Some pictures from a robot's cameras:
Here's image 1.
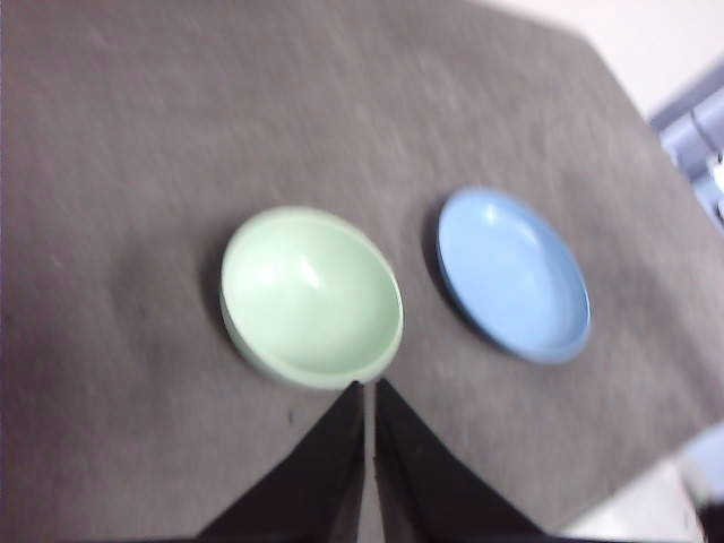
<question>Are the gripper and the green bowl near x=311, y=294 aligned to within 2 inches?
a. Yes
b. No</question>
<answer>b</answer>
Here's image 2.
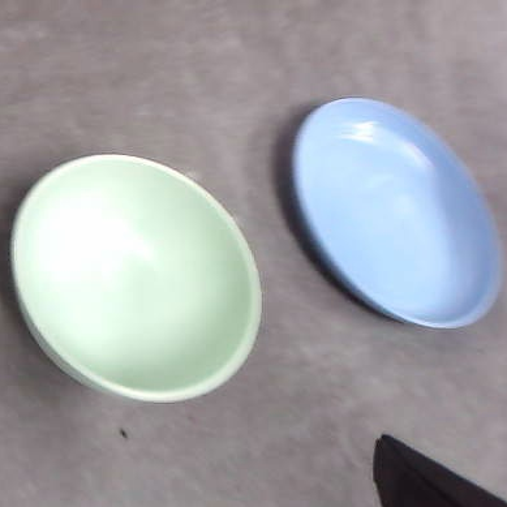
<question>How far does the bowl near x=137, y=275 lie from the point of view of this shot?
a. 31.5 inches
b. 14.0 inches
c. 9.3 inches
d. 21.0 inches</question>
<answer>b</answer>
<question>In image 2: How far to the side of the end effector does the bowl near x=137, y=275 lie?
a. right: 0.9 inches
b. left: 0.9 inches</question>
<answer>b</answer>
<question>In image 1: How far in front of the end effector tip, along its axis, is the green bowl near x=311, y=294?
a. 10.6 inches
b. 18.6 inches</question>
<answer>a</answer>
